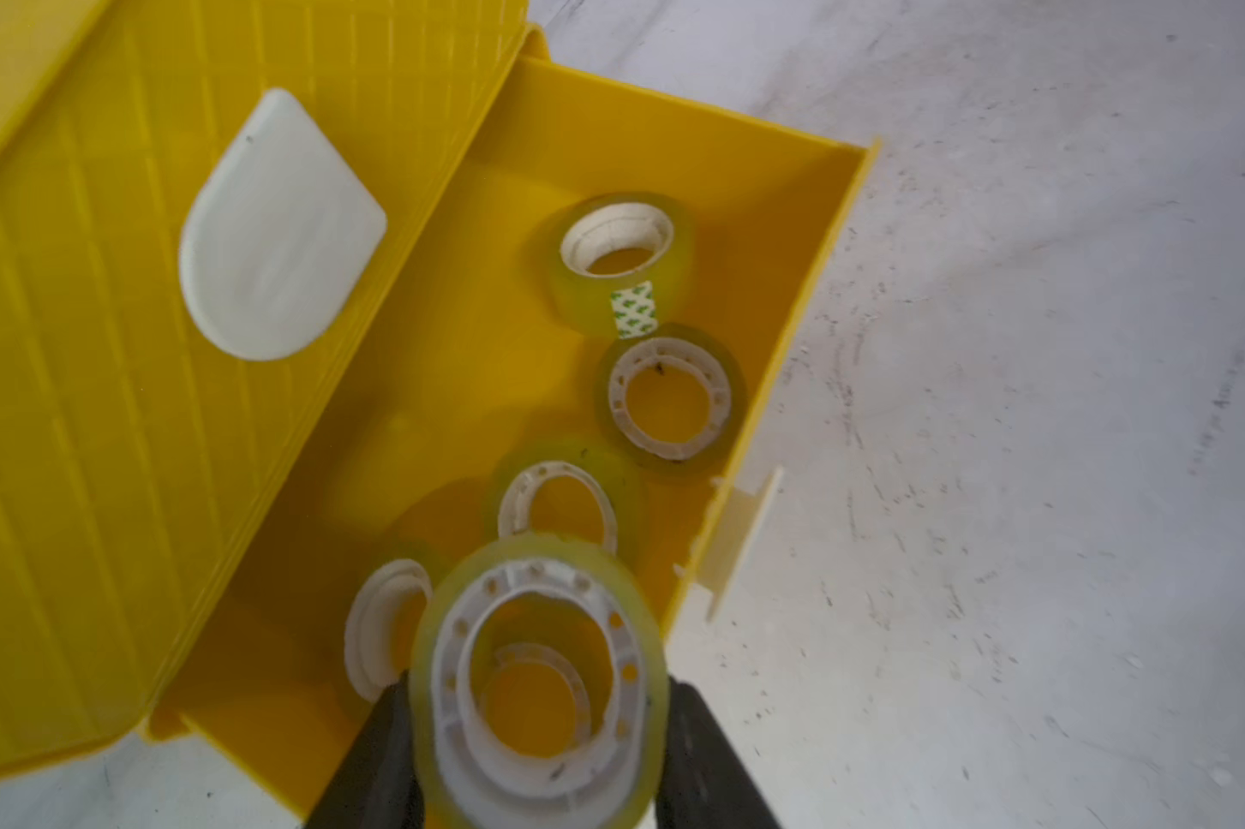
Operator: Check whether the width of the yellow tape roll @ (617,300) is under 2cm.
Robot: No.
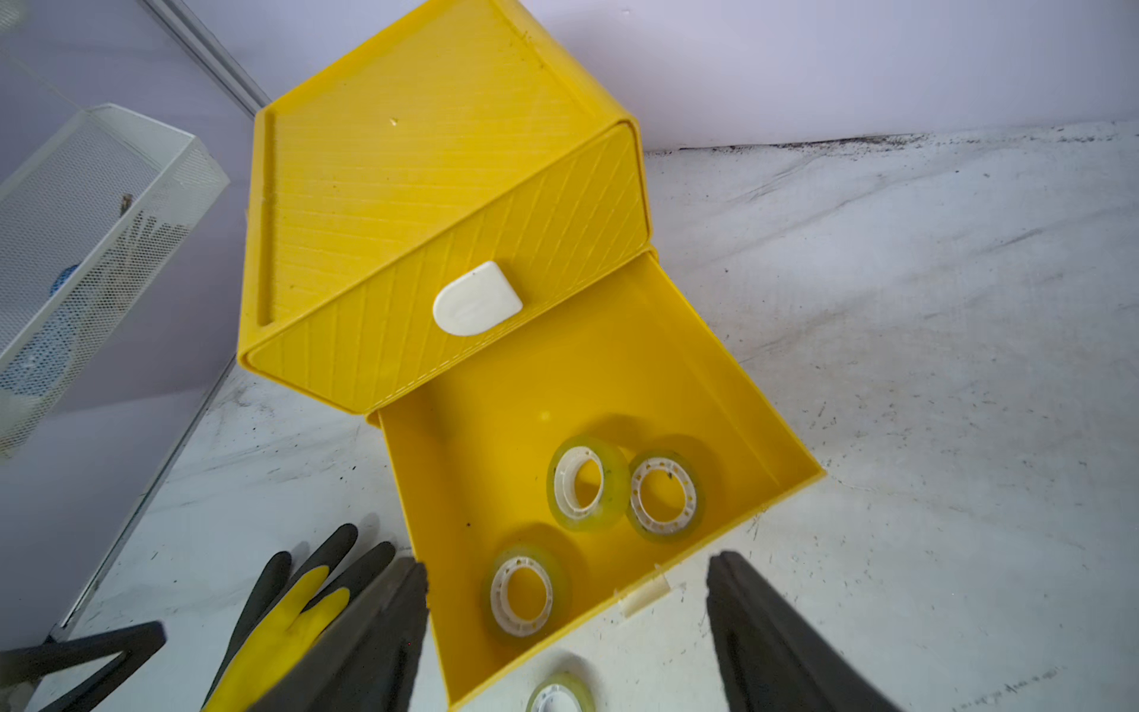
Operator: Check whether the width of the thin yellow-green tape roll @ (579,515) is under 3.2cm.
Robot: No.
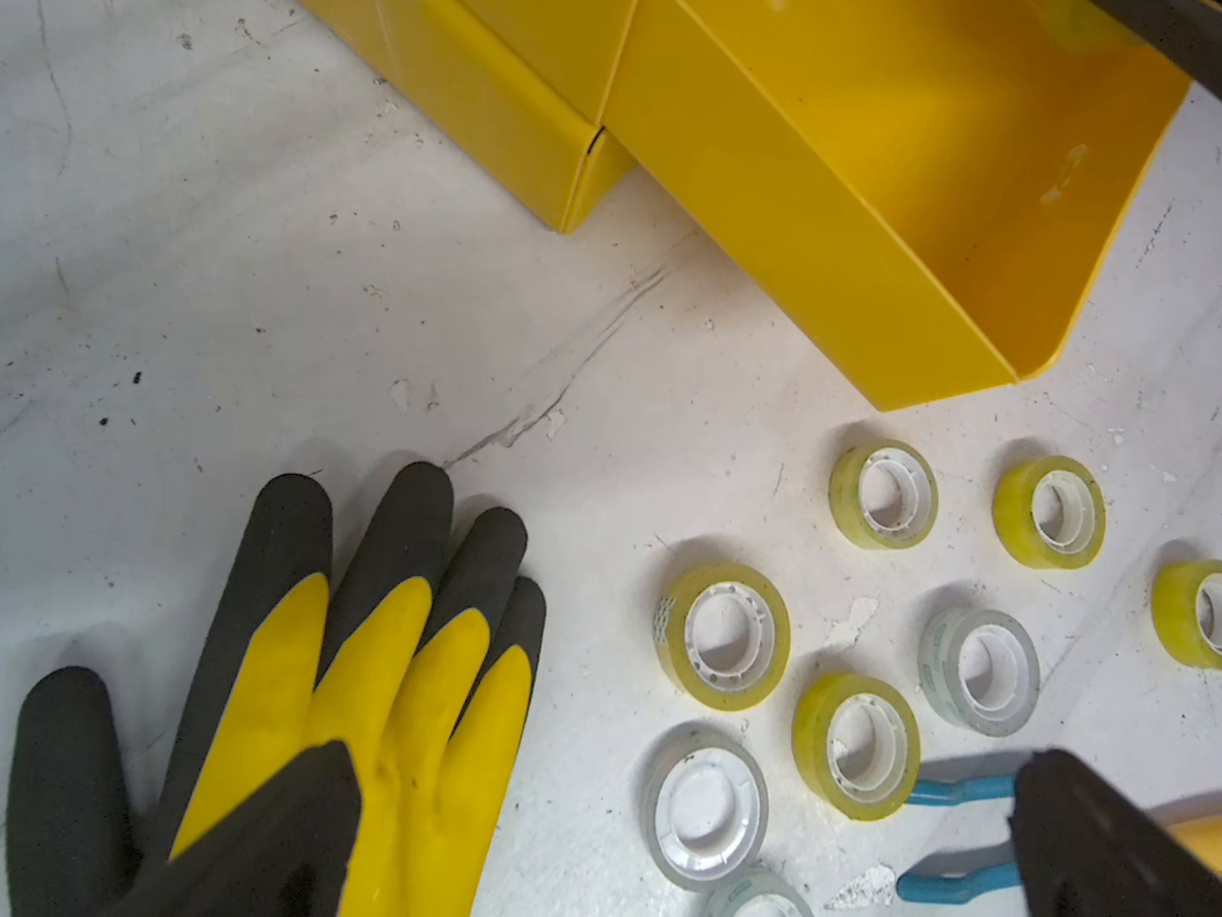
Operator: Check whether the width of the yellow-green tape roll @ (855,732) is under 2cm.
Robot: No.
